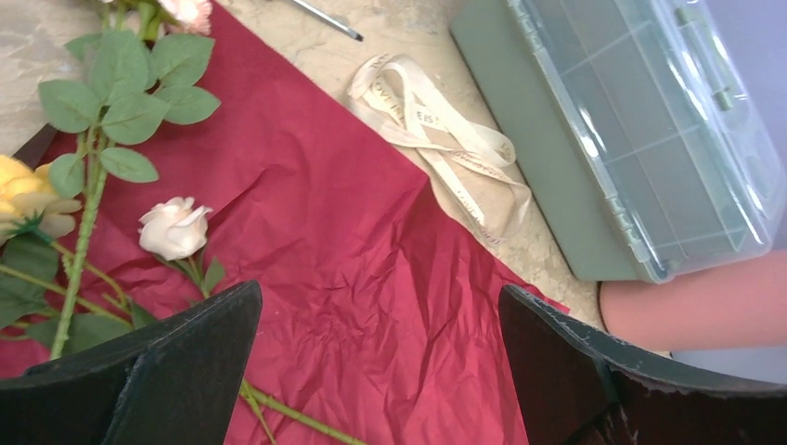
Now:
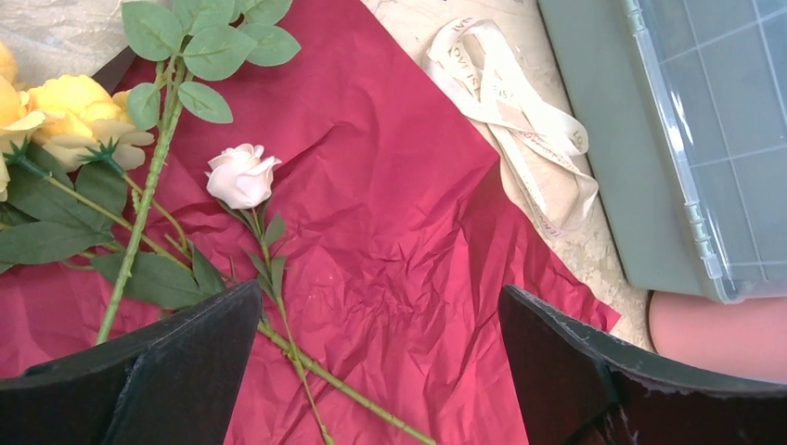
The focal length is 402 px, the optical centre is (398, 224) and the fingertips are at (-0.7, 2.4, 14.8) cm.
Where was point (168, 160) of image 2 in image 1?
[99, 223]
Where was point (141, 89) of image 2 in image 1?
[62, 160]
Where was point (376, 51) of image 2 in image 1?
[297, 96]
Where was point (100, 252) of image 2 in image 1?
[35, 320]
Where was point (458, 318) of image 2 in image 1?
[409, 334]
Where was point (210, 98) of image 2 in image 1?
[133, 160]
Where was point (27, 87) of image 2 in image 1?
out of view
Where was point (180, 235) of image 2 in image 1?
[118, 292]
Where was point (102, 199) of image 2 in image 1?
[31, 269]
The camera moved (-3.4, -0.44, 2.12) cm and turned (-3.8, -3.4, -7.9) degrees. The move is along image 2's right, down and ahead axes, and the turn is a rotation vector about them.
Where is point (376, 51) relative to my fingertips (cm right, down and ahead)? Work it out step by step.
Same point in image 1: (297, 96)
Lens distortion: small
Corrected for the turn = (297, 96) rotated by (3.8, 3.4, 7.9) degrees = (340, 56)
Parallax in x = 340 - 376 = -36 px
Pixels from centre = 340 - 398 = -58 px
Depth = (focal length × move right - pixels from centre × move ahead) / parallax = (402 × (-3.4) - (-58) × 2.12) / (-36) = (-1366.8 - (-122.96)) / (-36) = -1243.84 / (-36) = 34.6 cm
Right of the camera = (x - centre x) × depth / focal length = (376 - 398) × 34.6 / 402 = -1.9 cm
Down from the camera = (y - centre y) × depth / focal length = (51 - 224) × 34.6 / 402 = -14.9 cm
From the fingertips = (right, down, depth) - fingertips = (-1.9, -14.9, 34.6) - (-0.7, 2.4, 14.8) = (-1.2, -17.3, 19.8) cm
Between the fingers? no
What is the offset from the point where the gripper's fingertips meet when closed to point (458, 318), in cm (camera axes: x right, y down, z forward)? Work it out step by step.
Same point in image 1: (409, 334)
Lens distortion: small
Corrected for the turn = (409, 334) rotated by (3.8, 3.4, 7.9) degrees = (419, 308)
Parallax in x = 419 - 458 = -39 px
Pixels from centre = 419 - 398 = 21 px
Depth = (focal length × move right - pixels from centre × move ahead) / parallax = (402 × (-3.4) - 21 × 2.12) / (-39) = (-1366.8 - 44.52) / (-39) = -1411.32 / (-39) = 36.2 cm
Right of the camera = (x - centre x) × depth / focal length = (458 - 398) × 36.2 / 402 = 5.4 cm
Down from the camera = (y - centre y) × depth / focal length = (318 - 224) × 36.2 / 402 = 8.5 cm
From the fingertips = (right, down, depth) - fingertips = (5.4, 8.5, 36.2) - (-0.7, 2.4, 14.8) = (6.1, 6.1, 21.4) cm
Between the fingers? no
